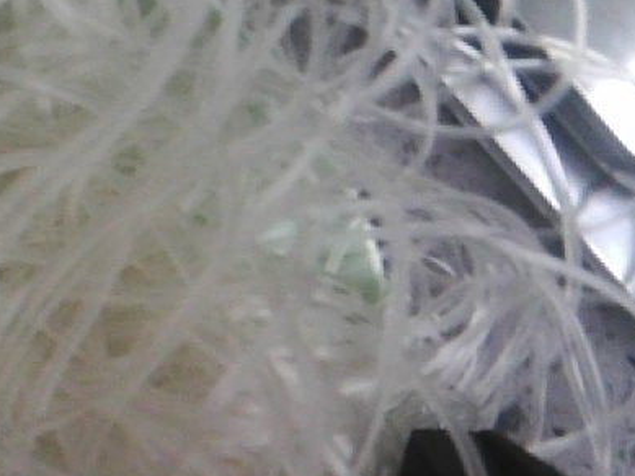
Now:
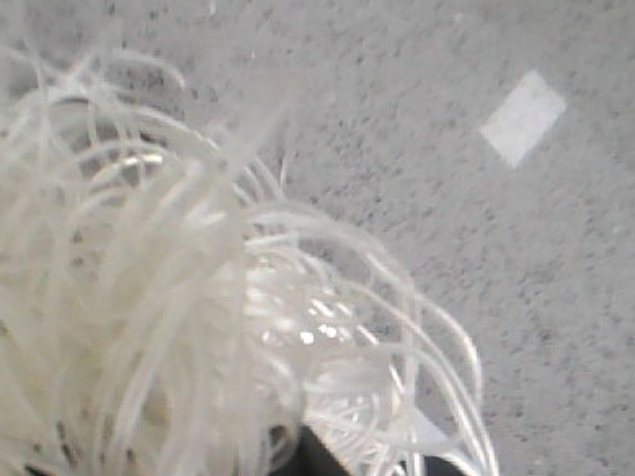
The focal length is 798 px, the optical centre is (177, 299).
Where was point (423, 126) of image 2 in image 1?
out of view
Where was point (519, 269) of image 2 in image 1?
out of view
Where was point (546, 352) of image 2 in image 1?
out of view
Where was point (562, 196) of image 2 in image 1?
out of view
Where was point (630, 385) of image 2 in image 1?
out of view
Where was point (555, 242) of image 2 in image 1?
out of view
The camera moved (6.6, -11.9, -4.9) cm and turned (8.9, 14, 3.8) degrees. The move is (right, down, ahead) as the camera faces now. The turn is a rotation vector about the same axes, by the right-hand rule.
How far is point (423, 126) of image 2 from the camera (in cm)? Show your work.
In image 1: out of view, so can't triangulate
Depth by eye ≈ 29.3 cm
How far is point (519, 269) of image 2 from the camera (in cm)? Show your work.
In image 1: out of view, so can't triangulate
Depth by eye ≈ 29.2 cm
